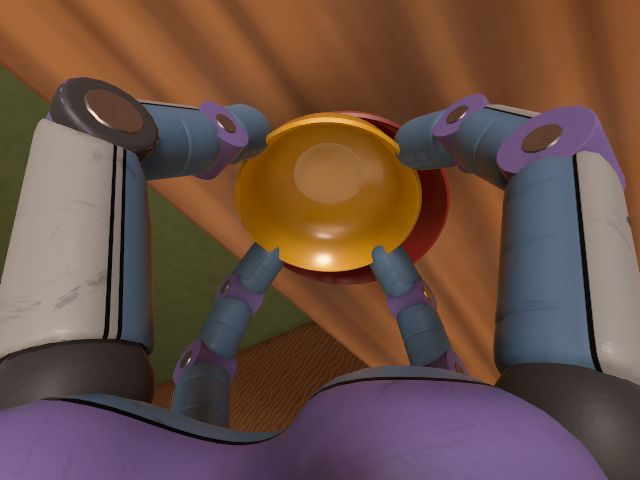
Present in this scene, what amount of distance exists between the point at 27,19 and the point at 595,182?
0.27m

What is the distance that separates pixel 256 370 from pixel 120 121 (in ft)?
5.90

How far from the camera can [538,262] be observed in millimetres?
61

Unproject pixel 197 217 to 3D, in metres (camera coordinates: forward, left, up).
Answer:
(0.267, 0.098, 0.018)

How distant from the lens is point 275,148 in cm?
16.9

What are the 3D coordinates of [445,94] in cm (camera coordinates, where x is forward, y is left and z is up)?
(19.8, -7.5, 8.6)

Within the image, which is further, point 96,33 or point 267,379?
point 267,379

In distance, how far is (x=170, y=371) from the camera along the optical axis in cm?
211.3

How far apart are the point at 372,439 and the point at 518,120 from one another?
95mm

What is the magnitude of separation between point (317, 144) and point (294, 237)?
55mm

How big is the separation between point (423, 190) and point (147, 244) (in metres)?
0.18

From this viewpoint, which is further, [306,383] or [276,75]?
[306,383]

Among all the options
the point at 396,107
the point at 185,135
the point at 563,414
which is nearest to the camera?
the point at 563,414

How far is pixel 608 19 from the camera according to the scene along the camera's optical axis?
171mm

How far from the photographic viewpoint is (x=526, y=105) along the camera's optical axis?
0.20m

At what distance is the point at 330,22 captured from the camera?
0.18m

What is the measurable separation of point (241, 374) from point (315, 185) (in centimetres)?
179.0

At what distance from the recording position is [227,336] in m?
0.16

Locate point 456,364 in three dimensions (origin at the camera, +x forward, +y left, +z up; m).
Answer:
(0.154, -0.063, -0.058)

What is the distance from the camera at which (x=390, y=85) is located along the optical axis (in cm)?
19.6

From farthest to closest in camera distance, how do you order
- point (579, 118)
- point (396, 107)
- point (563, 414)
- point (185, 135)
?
1. point (396, 107)
2. point (185, 135)
3. point (579, 118)
4. point (563, 414)

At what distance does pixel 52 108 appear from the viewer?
72mm

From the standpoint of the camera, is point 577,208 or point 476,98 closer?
point 577,208
